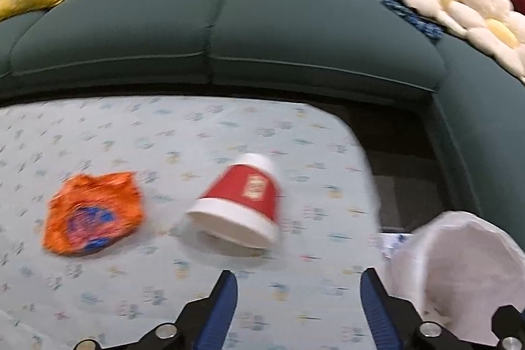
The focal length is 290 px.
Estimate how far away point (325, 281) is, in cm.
28.4
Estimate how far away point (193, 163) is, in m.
0.32
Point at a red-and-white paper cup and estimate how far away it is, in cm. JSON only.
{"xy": [237, 210], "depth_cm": 25.4}
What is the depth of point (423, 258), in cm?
27.6
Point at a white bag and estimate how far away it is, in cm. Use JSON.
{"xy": [459, 268], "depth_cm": 40.8}
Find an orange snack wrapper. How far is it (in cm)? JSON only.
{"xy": [94, 210], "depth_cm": 25.3}
